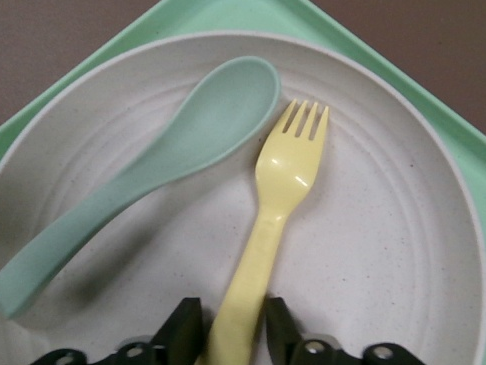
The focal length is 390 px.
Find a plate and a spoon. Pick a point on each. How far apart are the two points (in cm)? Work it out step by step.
Plate: pixel (388, 244), depth ≈ 16.3 cm
Spoon: pixel (158, 165), depth ≈ 16.1 cm
Gap in the image plane ≈ 10.2 cm
Depth gap = 16.3 − 16.1 = 0.2 cm
Straight-line distance = √(gap in the image plane² + depth gap²) = √(10.2² + 0.2²) = 10.2 cm
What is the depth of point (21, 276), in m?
0.14
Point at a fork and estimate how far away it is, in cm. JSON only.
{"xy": [284, 184], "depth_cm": 16.1}
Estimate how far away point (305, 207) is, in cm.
17.0
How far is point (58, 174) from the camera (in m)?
0.17
